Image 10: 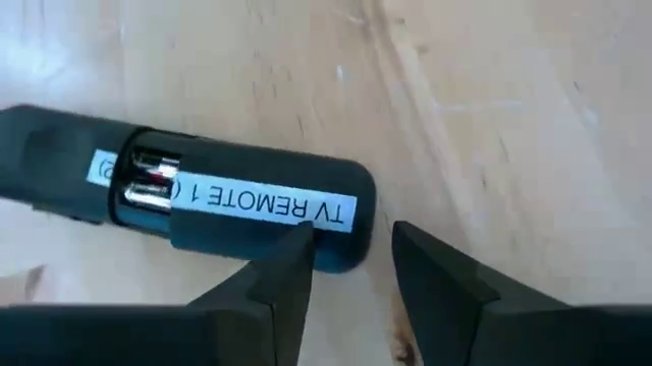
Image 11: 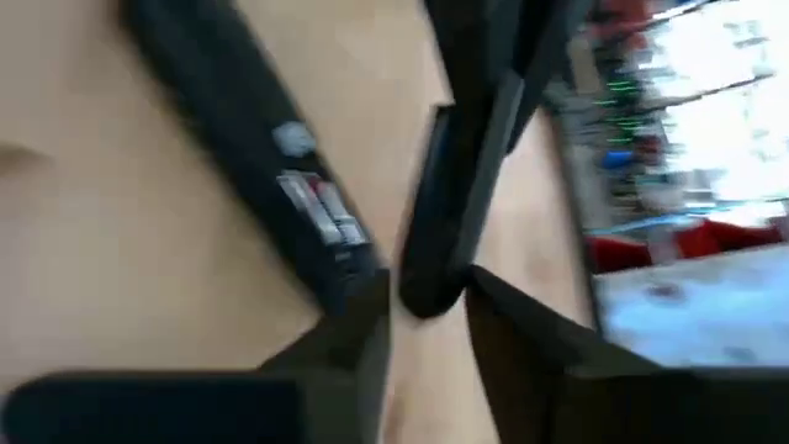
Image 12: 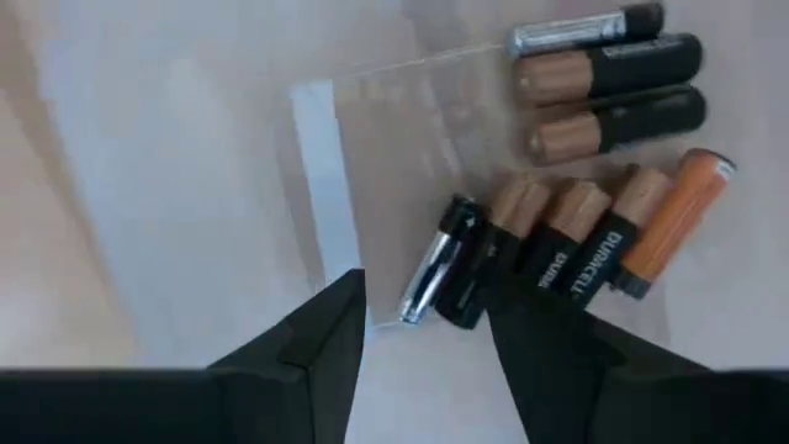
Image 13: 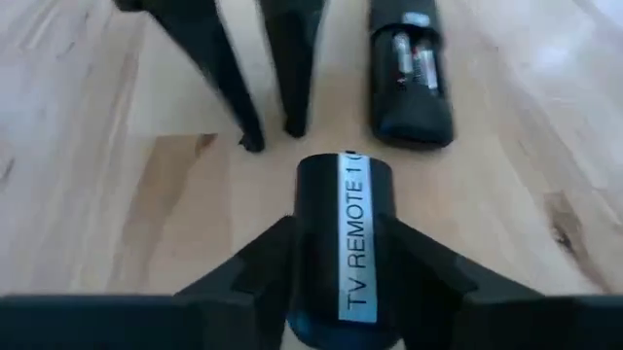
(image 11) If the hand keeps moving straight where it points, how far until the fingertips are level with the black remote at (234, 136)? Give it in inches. 1.8 inches or so.
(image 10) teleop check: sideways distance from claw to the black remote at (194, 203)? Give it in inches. Probably 2.1 inches to the left.
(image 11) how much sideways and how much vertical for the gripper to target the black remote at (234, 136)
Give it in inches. I'd say 2.6 inches to the left and 1.4 inches up.
